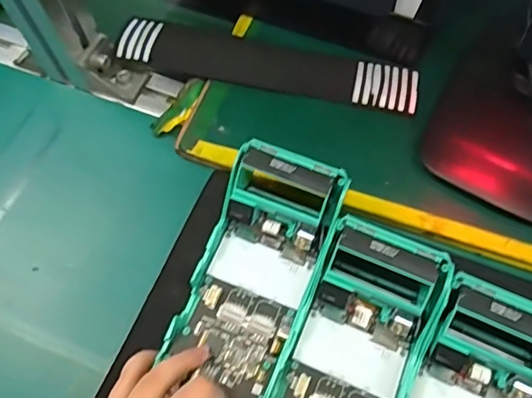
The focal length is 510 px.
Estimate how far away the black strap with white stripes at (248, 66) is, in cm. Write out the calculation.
Opposite edges: (116, 39), (418, 95)
True span ≈ 26.2 cm
Span in the image = √((418 - 116)² + (95 - 39)²) = 307 px
Distance from the camera = focal length × true span / span in the image = 510 × 26.2 / 307 = 43.5 cm
